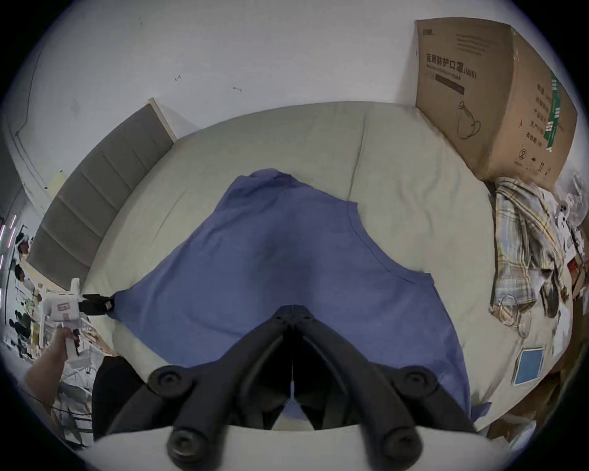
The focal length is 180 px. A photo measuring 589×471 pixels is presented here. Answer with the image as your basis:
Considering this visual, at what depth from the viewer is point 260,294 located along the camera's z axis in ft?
0.90

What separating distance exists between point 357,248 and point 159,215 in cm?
57.1

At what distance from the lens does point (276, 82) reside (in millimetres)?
673

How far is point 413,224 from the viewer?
28.7 centimetres

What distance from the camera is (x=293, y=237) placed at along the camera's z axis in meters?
0.31

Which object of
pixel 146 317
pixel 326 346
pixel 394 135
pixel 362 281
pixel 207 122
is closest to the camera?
pixel 326 346

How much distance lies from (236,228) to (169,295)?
8.28 inches

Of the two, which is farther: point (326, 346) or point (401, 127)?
point (401, 127)

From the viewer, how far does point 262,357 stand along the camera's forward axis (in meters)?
0.06

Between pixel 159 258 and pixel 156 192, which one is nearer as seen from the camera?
pixel 159 258

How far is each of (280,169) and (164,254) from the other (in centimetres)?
36.8

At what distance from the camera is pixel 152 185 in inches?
24.24

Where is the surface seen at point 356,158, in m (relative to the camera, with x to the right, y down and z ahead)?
(0.161, -0.199, 0.416)

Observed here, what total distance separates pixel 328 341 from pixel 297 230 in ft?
0.82

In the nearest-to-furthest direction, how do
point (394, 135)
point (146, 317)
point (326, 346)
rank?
point (326, 346), point (146, 317), point (394, 135)

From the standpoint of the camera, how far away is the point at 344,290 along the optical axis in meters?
0.25

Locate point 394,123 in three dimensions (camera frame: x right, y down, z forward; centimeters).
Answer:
(37.5, -41.8, 51.2)

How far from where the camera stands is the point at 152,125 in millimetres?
743

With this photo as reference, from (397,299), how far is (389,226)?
0.13m

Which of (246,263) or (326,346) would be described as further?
(246,263)

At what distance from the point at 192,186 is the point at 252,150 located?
0.23m

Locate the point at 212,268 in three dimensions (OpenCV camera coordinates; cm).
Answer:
(-15.9, 6.3, 32.0)

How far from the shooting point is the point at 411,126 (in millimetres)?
487
